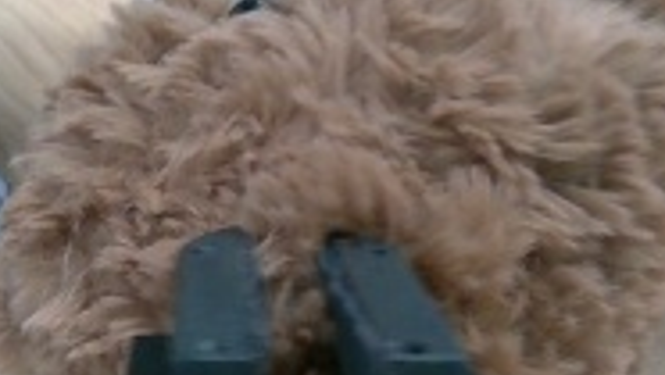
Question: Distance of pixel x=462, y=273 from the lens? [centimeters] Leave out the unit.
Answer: 10.1

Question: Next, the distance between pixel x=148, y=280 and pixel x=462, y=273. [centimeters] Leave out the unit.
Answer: 4.2

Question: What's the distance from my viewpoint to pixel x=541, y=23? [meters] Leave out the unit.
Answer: 0.124

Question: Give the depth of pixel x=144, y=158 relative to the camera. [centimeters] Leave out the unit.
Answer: 11.7

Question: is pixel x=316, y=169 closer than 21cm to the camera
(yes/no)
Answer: Yes

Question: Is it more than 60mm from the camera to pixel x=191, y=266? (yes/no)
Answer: Yes

